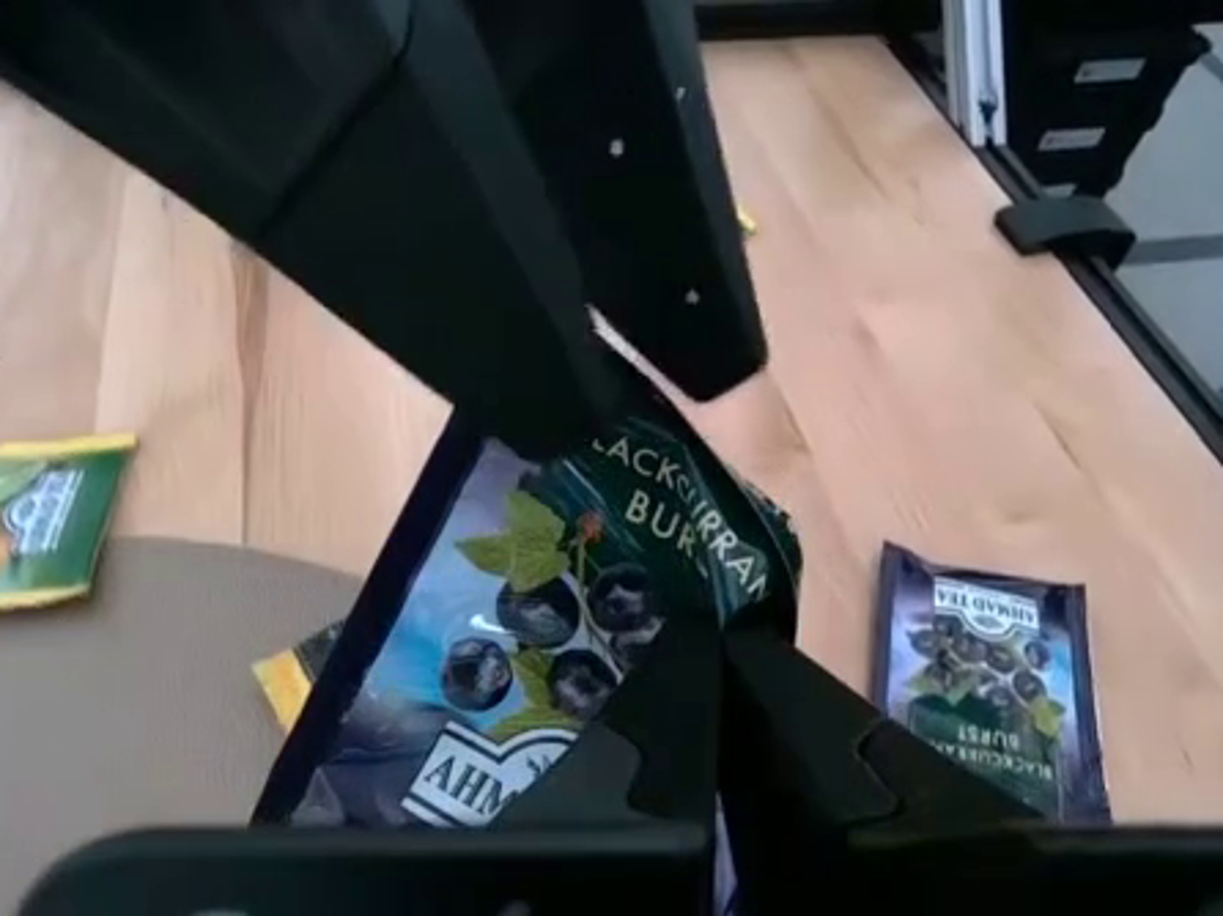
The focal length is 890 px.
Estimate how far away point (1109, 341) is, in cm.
35.4
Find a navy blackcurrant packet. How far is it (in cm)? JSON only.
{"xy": [547, 558], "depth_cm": 11.0}
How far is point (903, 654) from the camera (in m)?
0.26
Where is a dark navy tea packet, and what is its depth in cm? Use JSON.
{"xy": [985, 643], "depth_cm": 25.9}
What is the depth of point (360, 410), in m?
0.30
